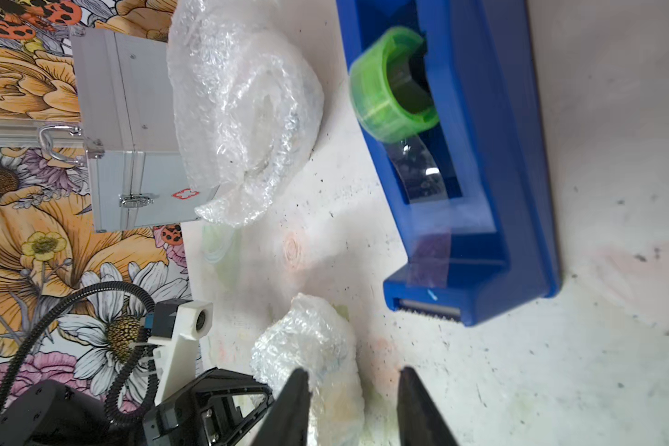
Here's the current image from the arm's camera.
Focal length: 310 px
Suppose the blue tape dispenser was the goal and the gripper had been traveling to the left as the camera sees it. Has it stopped short or overshot? Overshot.
Suppose the gripper picks items starting from the bottom of the frame and working up. Which of the green tape roll or the blue tape dispenser does it pick first? The blue tape dispenser.
Which side edge of the image, left or right, would the blue tape dispenser reach first if pushed sideways along the shortest route out? Right.
If this photo were printed across a two-page spread, which page would the silver metal case at column 125, row 131 be on, right or left? Left.
